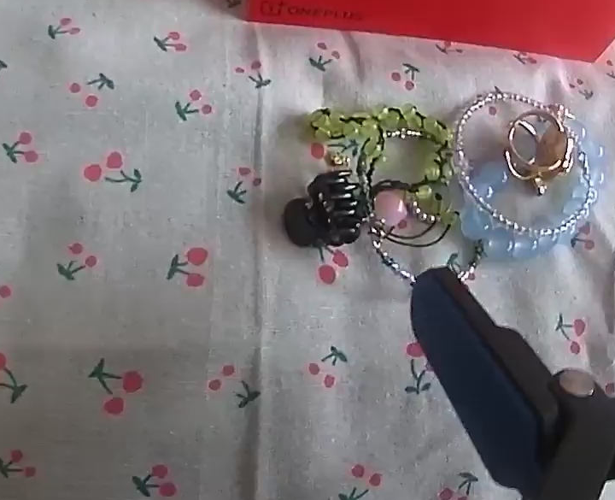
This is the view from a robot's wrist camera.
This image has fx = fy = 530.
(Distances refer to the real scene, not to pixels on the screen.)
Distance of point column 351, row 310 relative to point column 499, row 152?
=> 3.4 inches
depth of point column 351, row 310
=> 6.5 inches
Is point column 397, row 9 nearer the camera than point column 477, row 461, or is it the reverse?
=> point column 477, row 461
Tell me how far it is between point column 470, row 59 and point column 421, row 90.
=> 1.2 inches
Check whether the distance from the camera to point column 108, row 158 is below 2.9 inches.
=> no
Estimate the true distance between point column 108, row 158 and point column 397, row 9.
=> 4.8 inches
